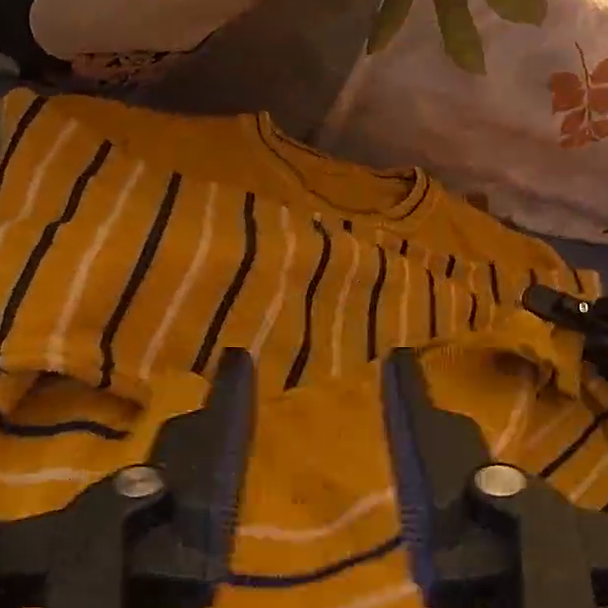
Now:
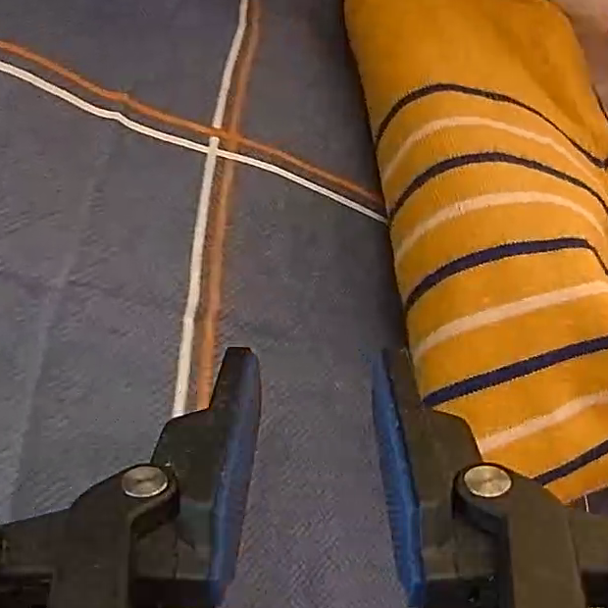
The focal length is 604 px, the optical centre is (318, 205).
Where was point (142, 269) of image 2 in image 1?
hidden
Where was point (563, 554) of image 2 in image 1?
on the gripper
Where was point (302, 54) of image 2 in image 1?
hidden
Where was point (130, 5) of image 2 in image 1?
hidden
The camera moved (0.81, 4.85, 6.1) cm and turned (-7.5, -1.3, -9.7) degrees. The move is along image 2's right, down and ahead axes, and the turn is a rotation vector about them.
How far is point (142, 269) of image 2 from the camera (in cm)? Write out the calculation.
In image 1: hidden, so can't triangulate
Depth by eye ≈ 18.7 cm
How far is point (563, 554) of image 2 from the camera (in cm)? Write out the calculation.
In image 1: it moves with the camera, so can't triangulate
Depth by eye ≈ 6.0 cm
